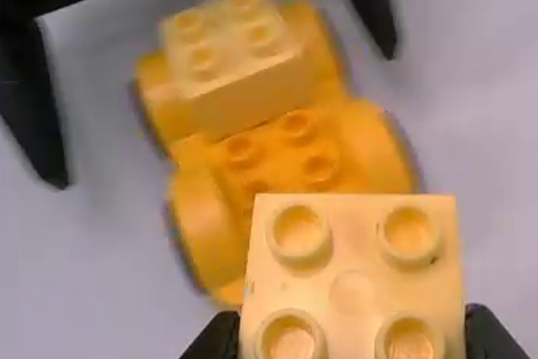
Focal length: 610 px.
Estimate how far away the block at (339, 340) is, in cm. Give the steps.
Real size: about 3.1 cm
Edge pixels: (240, 340), (463, 340)
Size in the image = 463 - 240 = 223 px
Depth = focal length * real size / size in the image = 610 * 3.1 / 223 = 8.5 cm
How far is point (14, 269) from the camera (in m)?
0.18
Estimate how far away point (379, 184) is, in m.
0.15
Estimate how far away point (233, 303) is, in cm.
14.0
